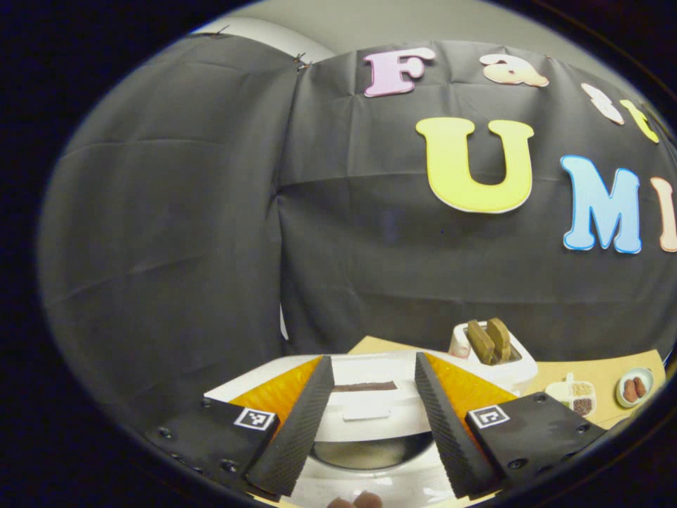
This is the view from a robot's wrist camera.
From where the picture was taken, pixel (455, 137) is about 0.42 m away.
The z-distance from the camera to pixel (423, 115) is 0.46 m.
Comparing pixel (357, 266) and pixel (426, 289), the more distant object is pixel (357, 266).
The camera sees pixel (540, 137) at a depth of 0.29 m.
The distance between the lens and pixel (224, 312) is 0.64 m.
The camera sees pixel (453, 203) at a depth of 0.46 m.
